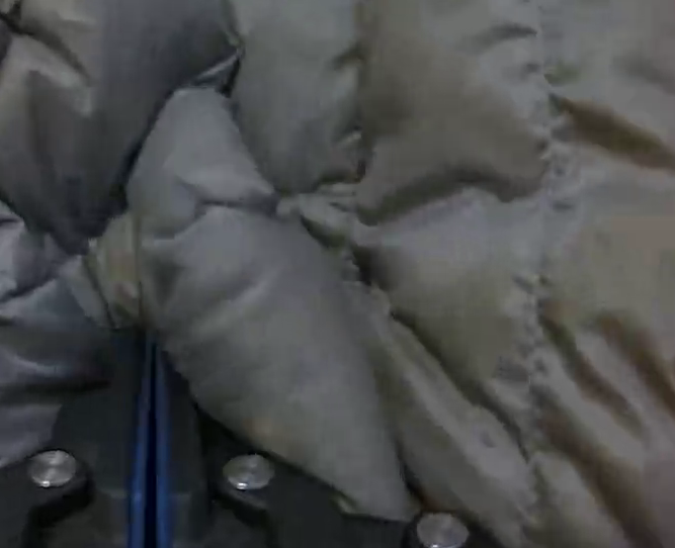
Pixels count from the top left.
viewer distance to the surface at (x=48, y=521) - 0.064 meters.
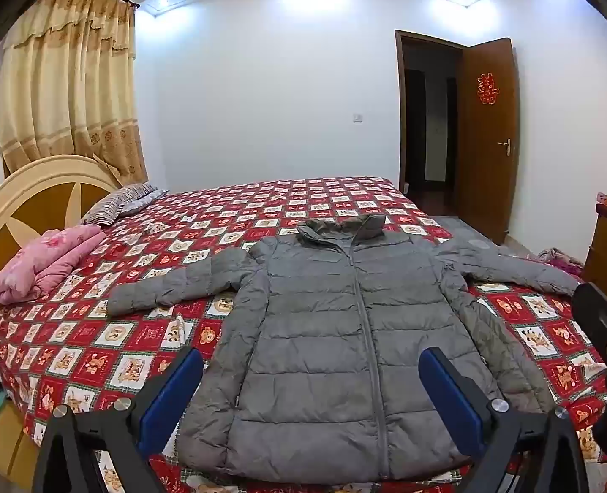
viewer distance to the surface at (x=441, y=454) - 0.207 meters.
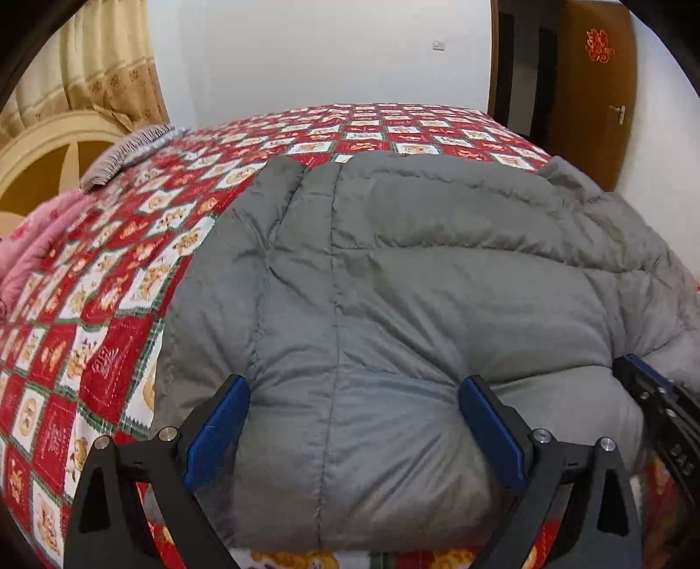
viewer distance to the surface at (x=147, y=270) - 0.251 meters.
